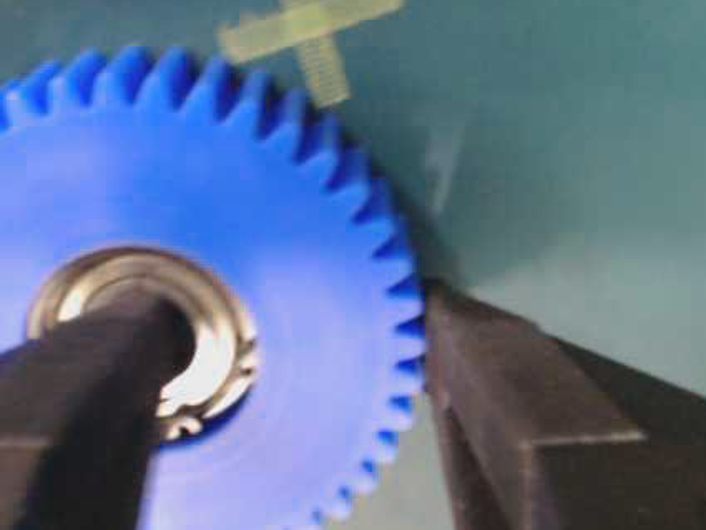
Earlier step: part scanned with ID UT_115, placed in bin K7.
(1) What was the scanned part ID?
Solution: The scanned part ID was UT_115.
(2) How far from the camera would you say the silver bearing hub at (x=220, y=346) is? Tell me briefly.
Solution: Seen from the camera, the silver bearing hub at (x=220, y=346) lies at a depth of 159mm.
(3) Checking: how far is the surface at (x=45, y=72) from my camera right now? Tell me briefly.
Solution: Seen from the camera, the surface at (x=45, y=72) lies at a depth of 155mm.
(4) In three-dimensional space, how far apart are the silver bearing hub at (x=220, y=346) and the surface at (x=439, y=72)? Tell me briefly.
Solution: The distance of the silver bearing hub at (x=220, y=346) from the surface at (x=439, y=72) is about 52mm.
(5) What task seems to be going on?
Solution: Gripping a blue gear
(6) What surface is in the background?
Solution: It is a plain, dark green surface with a cross of yellowish tape on it.
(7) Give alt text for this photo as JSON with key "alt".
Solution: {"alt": "Close-up of a blue toothed gear with a metal centre, between dark gripper fingers"}
